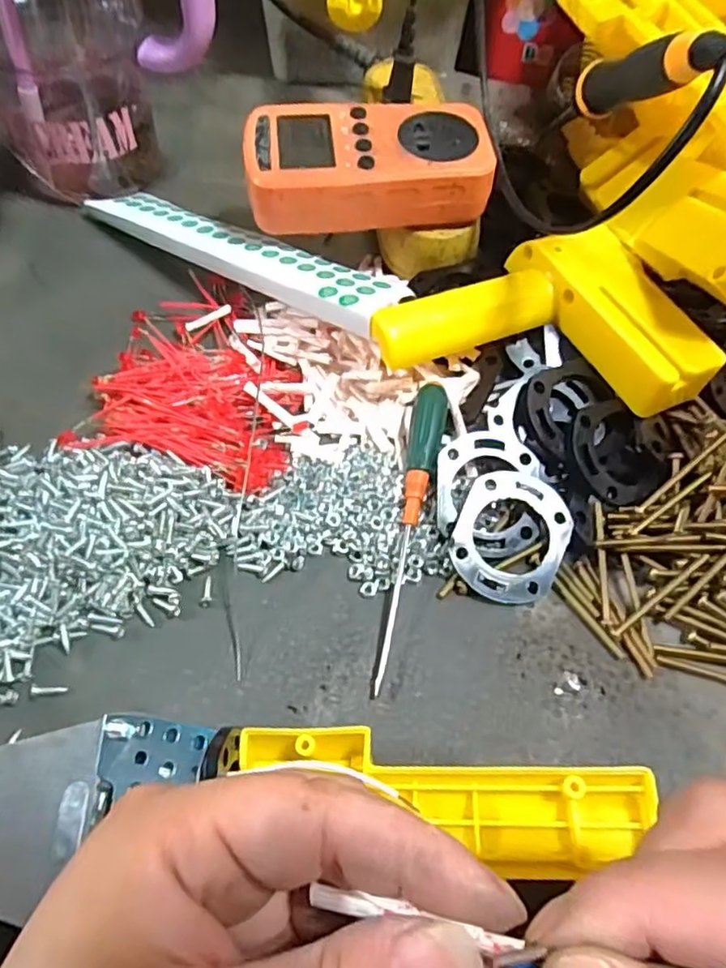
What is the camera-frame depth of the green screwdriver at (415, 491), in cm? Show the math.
Opposite edges: (435, 382), (372, 697)
Actual size parallel to the image plane ~ 14.7 cm
Apparent size = sqrt((435 - 372)**2 + (697 - 382)**2) = 321 px
Focal length ~ 620 px
Depth = focal length * actual size / apparent size = 620 * 14.7 / 321 = 28.4 cm
